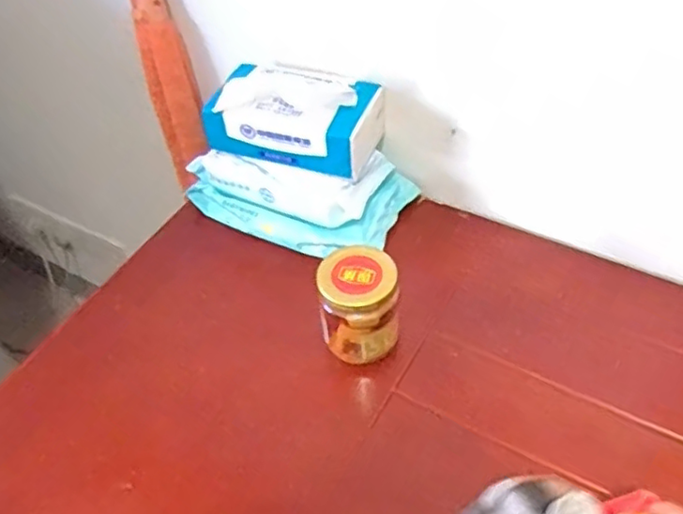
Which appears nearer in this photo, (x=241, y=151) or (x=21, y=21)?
(x=241, y=151)

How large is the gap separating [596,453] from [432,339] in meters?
0.163

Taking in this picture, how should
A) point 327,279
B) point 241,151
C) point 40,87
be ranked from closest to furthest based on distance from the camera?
point 327,279
point 241,151
point 40,87

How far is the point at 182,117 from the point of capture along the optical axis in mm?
795

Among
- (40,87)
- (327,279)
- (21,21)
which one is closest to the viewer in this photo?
(327,279)

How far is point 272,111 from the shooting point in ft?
2.027

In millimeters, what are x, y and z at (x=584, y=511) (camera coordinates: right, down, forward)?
(159, 167, 427)

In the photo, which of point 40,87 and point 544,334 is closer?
point 544,334

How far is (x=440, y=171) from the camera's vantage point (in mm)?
667

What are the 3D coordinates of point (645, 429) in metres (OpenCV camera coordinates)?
(0.253, 0.144, 0.545)

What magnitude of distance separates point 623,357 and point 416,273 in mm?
200

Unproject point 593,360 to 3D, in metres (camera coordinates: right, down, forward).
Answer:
(0.227, 0.093, 0.588)

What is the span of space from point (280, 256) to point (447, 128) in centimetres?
21.5

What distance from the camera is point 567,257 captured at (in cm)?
67.9

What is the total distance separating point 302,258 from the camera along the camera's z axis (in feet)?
2.225

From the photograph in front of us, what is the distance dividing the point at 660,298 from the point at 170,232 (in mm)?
506

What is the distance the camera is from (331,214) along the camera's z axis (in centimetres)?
64.2

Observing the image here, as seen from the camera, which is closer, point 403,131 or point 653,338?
point 653,338

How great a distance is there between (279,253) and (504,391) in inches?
10.59

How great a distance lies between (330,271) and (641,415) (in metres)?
0.290

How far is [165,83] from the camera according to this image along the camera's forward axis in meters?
0.762

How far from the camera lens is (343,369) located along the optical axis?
58.9 centimetres

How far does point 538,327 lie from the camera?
1.995ft
